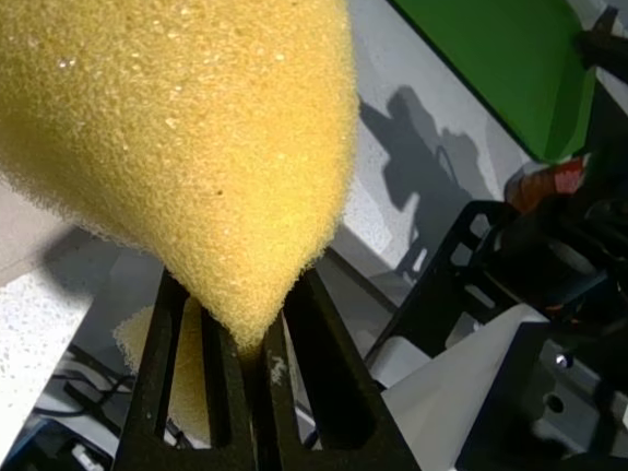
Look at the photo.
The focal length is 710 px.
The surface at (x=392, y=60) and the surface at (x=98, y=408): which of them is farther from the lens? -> The surface at (x=98, y=408).
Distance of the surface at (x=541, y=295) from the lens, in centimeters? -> 69.5 centimeters.
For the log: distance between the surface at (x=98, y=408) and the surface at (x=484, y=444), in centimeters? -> 93.7 centimeters.
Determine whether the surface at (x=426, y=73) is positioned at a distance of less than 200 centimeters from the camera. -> Yes.
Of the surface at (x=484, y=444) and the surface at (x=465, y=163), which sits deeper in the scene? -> The surface at (x=465, y=163).
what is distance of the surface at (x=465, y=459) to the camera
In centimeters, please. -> 30.2 centimeters.
